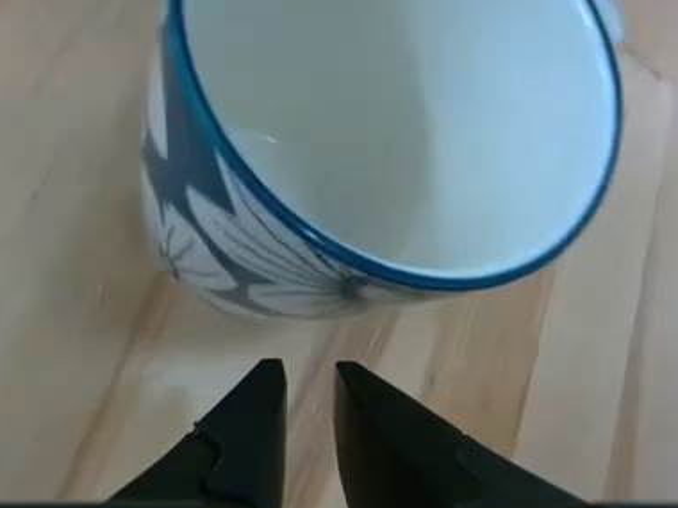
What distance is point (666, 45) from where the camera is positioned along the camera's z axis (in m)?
0.310

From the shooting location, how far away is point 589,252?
0.257m

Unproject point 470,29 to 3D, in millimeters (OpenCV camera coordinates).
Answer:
(27, -47, 129)

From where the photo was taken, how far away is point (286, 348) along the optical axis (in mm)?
189

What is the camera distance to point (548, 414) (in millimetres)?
229

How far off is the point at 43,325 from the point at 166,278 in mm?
39

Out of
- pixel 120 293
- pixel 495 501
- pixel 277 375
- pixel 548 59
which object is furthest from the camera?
pixel 120 293

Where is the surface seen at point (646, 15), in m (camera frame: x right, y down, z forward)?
(0.148, -0.116, 0.309)

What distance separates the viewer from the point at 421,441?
7.3 centimetres

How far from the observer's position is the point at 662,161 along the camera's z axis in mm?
290

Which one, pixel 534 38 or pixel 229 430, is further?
pixel 534 38

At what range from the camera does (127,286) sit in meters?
0.170

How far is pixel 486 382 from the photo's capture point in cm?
22.0

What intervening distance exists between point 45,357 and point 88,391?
0.016 meters

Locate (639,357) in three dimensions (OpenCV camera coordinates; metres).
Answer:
(0.124, 0.044, 0.257)

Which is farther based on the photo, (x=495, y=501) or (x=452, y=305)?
(x=452, y=305)

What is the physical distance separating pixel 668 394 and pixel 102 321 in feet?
0.758

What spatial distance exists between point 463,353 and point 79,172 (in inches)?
5.81

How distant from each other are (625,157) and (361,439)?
24.0 centimetres

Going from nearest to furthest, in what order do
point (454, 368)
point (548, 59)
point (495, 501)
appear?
point (495, 501)
point (548, 59)
point (454, 368)

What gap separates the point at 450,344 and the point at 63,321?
13.4 cm

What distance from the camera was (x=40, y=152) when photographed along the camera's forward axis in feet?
0.549

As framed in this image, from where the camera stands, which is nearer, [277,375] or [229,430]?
[229,430]
